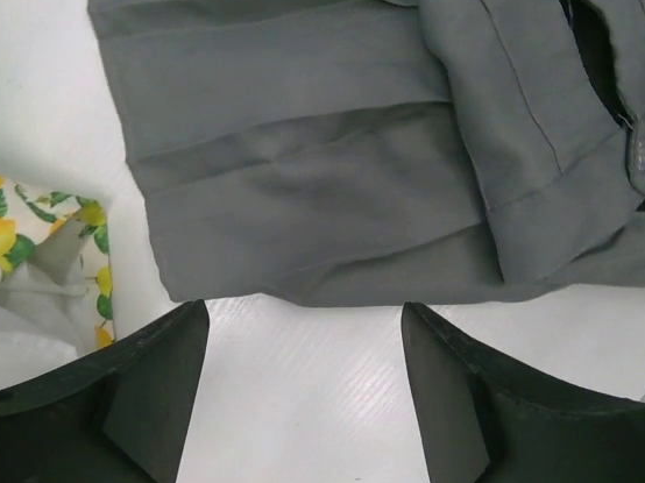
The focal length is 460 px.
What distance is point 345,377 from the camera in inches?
11.13

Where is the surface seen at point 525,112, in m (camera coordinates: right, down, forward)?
(0.094, -0.059, 0.212)

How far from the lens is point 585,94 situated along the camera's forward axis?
218 millimetres

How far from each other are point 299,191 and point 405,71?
83 mm

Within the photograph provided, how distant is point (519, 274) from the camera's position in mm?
224

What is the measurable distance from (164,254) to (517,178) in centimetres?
19.8

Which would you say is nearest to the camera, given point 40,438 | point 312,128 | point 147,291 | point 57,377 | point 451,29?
point 40,438

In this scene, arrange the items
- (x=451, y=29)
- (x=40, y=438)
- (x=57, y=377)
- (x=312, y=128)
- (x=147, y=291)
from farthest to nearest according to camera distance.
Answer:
(x=147, y=291) > (x=312, y=128) > (x=451, y=29) > (x=57, y=377) > (x=40, y=438)

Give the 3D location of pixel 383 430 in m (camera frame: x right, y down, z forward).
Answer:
(0.039, 0.120, 0.285)

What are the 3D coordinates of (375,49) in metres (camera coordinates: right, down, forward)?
(0.028, -0.102, 0.245)

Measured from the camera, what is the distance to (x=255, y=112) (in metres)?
0.245

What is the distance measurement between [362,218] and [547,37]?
4.81 inches

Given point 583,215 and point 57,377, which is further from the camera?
point 583,215

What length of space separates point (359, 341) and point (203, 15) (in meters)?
0.212

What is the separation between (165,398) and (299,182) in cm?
15.7

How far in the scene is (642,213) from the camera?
238 millimetres

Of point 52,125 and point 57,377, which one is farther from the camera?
point 52,125

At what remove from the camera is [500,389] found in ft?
0.250

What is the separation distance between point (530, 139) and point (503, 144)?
0.012m

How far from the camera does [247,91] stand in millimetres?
255

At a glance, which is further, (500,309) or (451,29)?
(500,309)

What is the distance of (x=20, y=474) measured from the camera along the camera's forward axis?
0.060 metres

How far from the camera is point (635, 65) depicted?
21.8 centimetres
